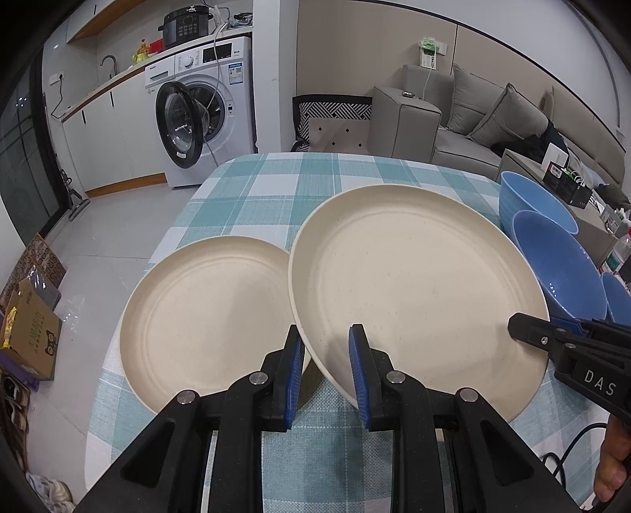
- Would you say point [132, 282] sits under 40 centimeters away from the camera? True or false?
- False
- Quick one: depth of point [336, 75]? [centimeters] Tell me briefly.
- Measured from the camera, point [336, 75] is 119.9 centimeters away.
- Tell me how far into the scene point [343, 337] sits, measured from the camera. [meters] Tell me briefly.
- The z-distance from the camera to point [343, 337] is 0.136 meters.
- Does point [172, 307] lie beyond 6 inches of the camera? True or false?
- True
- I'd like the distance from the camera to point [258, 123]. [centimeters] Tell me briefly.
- Seen from the camera, point [258, 123] lies at a depth of 102.1 centimeters.
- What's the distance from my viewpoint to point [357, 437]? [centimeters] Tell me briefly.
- Looking through the camera, point [357, 437] is about 15.1 centimeters away.
